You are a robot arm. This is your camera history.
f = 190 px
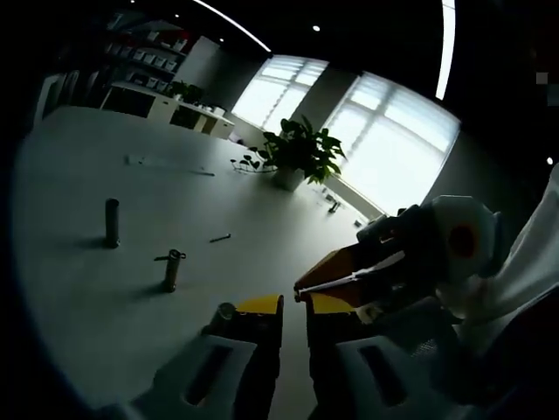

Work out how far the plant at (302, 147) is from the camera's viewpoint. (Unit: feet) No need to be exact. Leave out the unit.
3
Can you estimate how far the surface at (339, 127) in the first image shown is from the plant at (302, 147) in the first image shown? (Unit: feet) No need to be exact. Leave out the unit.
7
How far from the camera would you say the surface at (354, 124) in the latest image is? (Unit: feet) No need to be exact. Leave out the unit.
8
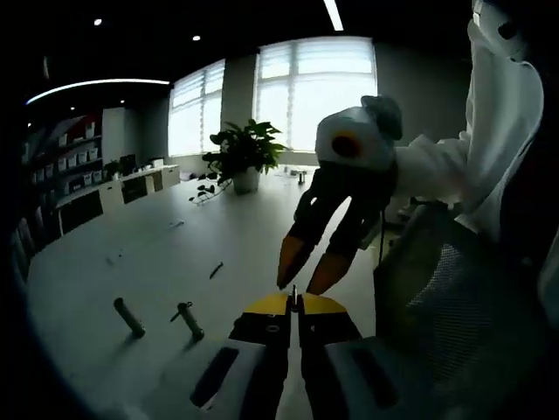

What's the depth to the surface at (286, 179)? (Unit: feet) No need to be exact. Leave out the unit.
4
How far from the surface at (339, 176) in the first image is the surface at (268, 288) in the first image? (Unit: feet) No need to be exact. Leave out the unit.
8
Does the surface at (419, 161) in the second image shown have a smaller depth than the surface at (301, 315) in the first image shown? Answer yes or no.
Yes
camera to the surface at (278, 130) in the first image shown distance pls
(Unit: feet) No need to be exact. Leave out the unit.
10
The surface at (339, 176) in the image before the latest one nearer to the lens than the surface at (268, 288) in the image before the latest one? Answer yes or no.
No
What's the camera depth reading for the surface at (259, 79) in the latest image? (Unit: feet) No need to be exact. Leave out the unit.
7
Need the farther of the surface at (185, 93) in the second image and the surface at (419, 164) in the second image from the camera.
surface at (185, 93) in the second image
